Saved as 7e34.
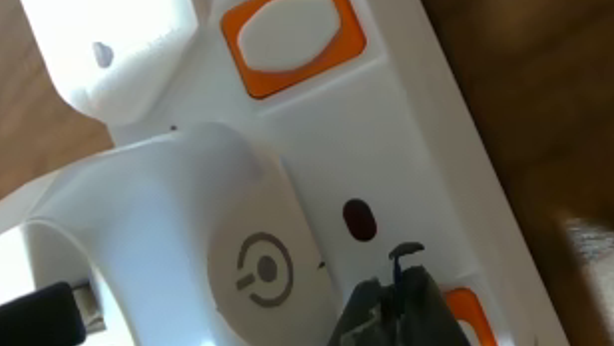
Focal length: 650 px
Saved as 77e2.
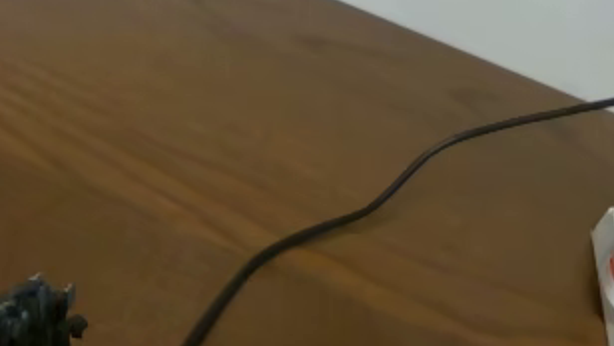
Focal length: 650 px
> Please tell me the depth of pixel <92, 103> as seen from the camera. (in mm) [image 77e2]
399 mm.
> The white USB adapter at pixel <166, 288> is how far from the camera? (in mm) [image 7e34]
82 mm.
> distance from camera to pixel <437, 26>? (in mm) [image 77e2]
605 mm.
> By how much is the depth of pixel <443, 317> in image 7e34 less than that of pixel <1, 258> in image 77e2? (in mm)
219 mm.
